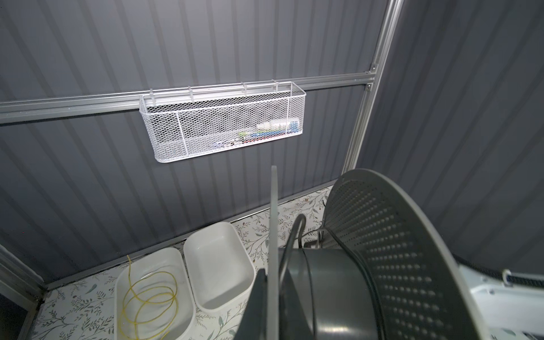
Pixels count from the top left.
Measured from the camera, the spot at x=231, y=187 is 71.7 centimetres away.
A string stretched from the spot at x=202, y=322 to the spot at x=294, y=56 would measure 73.1 centimetres.
The image puts the spot at x=104, y=34 at a depth of 37.9 centimetres.
The spot at x=294, y=56 has a depth from the camera of 57.1 centimetres.
Of the spot at x=355, y=39 and the spot at x=96, y=192, the one in front from the camera's view is the spot at x=96, y=192.
The spot at x=296, y=47 sits 56.0 centimetres from the camera.
